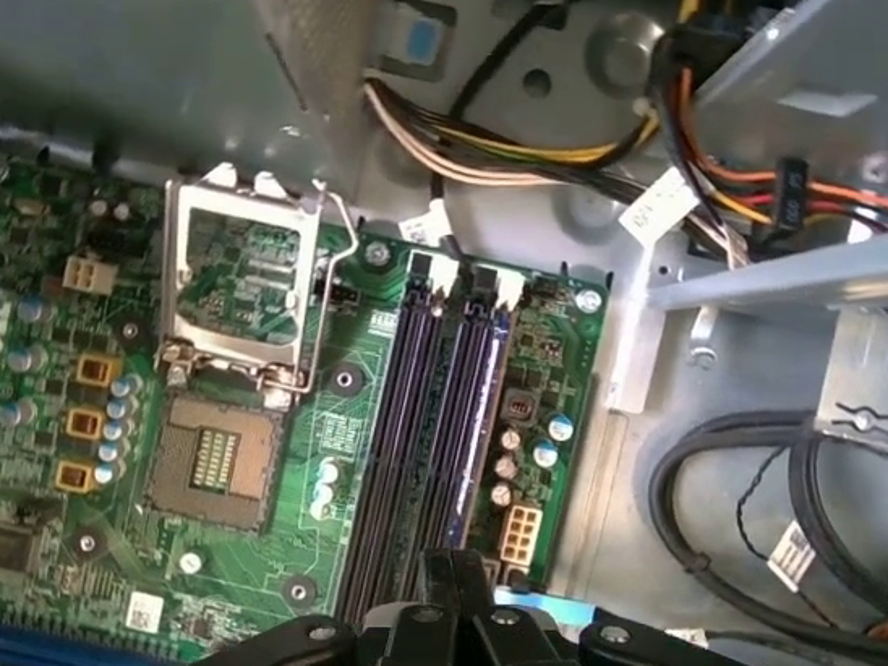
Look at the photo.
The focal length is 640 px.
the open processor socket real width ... 4.0 cm
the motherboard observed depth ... 21.7 cm
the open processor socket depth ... 21.7 cm
